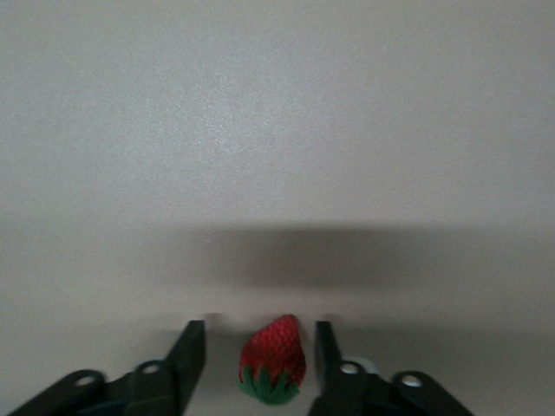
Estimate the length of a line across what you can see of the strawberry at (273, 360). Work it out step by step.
Actual size ~ 3.0 cm
Opposite edges: (239, 360), (305, 360)
Apparent size = 305 - 239 = 66 px
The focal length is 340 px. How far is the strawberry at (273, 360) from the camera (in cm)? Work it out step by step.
Distance from the camera = focal length * actual size / apparent size = 340 * 3.0 / 66 = 15.5 cm
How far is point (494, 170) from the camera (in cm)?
16.3
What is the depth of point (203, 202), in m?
0.16
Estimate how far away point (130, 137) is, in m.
0.16
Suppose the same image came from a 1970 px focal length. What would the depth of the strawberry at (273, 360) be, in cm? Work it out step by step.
Distance from the camera = focal length * actual size / apparent size = 1970 * 3.0 / 66 = 89.5 cm
